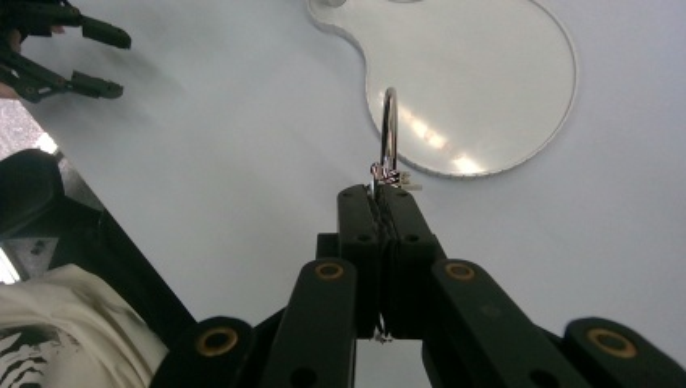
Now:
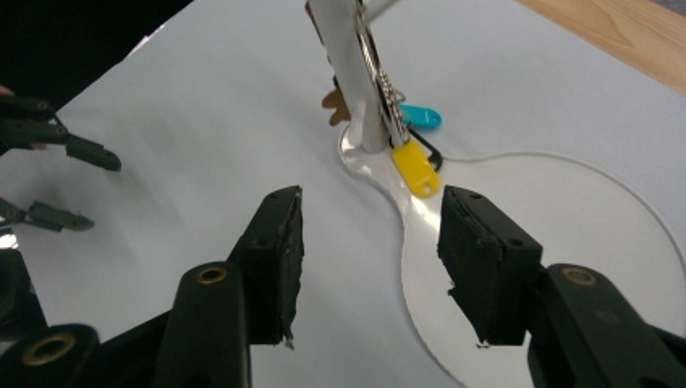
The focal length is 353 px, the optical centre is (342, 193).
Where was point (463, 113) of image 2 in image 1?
out of view
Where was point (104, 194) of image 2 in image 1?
[114, 78]
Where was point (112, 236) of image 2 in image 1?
[130, 111]
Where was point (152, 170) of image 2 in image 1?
[152, 51]
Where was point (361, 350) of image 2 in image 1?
[341, 158]
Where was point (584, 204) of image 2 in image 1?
[504, 23]
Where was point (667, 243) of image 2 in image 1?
[562, 43]
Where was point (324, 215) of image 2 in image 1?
[302, 65]
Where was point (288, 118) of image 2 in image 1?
out of view
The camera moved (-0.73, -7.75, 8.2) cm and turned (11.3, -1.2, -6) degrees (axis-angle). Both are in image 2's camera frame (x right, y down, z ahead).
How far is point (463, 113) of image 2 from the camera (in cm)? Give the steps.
Match in image 1: out of view, so can't triangulate
Depth by eye ≈ 28.6 cm
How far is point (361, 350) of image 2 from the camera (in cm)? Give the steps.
Match in image 1: (341, 158)
Lens distortion: small
Without the rotation = (341, 158) rotated by (-11.3, 1.2, 6) degrees = (348, 228)
Parallax in y = 228 − 350 = -122 px
Pixels from centre = 228 − 193 = 35 px
Depth = (focal length × move down − pixels from centre × move ahead) / parallax = (353 × (-7.75) − 35 × 8.2) / (-122) = (-2735.75 − 287) / (-122) = -3022.75 / (-122) = 24.8 cm
